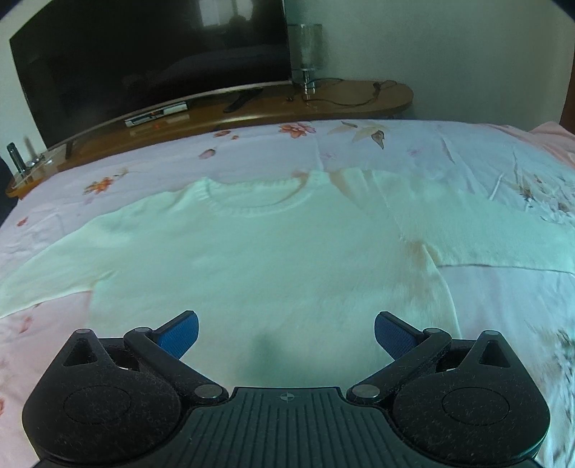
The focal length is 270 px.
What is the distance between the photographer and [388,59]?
888 mm

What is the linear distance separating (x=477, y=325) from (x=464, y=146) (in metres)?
0.390

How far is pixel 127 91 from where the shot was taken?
74.8 centimetres

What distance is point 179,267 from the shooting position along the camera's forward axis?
262 mm

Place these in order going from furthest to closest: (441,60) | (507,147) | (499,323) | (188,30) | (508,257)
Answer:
(441,60) → (188,30) → (507,147) → (508,257) → (499,323)

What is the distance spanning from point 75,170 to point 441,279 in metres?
0.753

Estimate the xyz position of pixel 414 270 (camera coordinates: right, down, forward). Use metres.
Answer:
(0.123, 0.022, 0.238)

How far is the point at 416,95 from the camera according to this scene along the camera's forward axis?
1.000 metres

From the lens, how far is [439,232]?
0.273m

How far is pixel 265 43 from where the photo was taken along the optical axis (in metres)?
0.679

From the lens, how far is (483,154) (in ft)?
1.288

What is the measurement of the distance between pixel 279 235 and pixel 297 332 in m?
0.110

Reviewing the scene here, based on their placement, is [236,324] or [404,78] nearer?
[236,324]

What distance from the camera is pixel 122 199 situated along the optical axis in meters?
0.371

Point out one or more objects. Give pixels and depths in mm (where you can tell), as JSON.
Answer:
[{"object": "wooden TV stand", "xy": [360, 97], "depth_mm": 816}, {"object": "glass lamp", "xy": [307, 53]}, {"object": "dark television", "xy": [143, 57], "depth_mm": 661}, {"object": "bed", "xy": [502, 305], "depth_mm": 203}]

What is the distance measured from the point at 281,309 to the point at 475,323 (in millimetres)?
183

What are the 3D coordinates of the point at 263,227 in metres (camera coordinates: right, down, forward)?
(-0.028, -0.023, 0.293)

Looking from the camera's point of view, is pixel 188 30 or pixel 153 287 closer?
pixel 153 287
